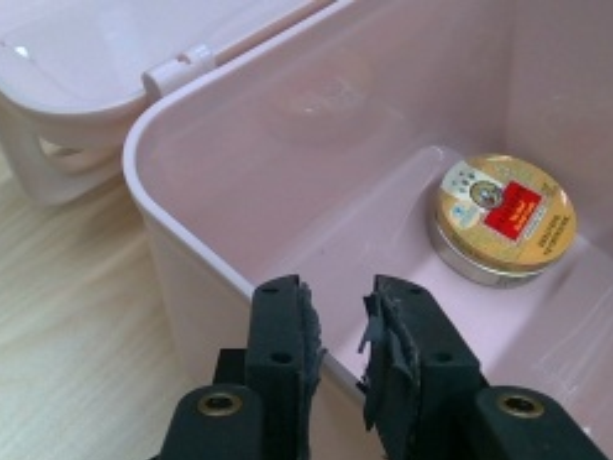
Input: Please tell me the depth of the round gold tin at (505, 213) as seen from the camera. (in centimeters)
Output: 26.5 cm
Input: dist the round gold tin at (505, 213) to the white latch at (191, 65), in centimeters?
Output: 18.1 cm
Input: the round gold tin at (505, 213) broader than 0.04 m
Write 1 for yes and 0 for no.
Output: 1
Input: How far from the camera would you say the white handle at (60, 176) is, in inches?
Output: 9.5 in
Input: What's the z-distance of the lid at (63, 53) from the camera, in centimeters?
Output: 19.5 cm
